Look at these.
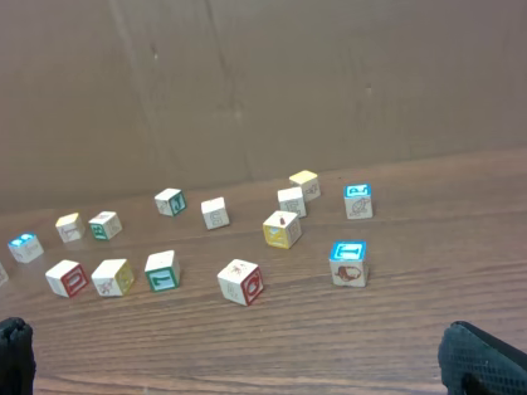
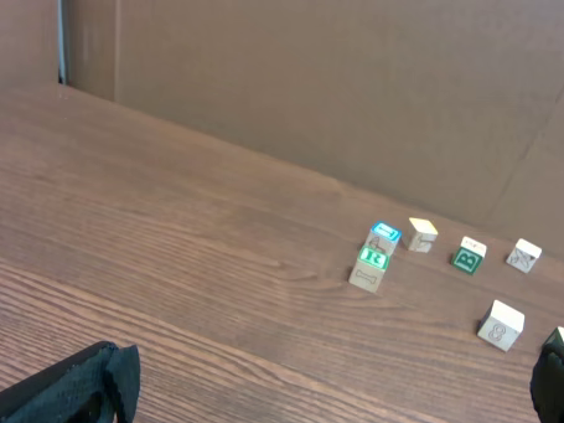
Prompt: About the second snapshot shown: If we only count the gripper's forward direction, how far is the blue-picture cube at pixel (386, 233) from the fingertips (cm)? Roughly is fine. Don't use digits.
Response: thirty-three centimetres

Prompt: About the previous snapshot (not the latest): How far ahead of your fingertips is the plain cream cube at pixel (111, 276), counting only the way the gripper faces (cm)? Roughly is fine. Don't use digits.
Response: twenty-nine centimetres

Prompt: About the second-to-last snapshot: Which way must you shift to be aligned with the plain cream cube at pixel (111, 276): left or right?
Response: left

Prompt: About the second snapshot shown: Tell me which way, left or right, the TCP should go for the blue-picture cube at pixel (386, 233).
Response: right

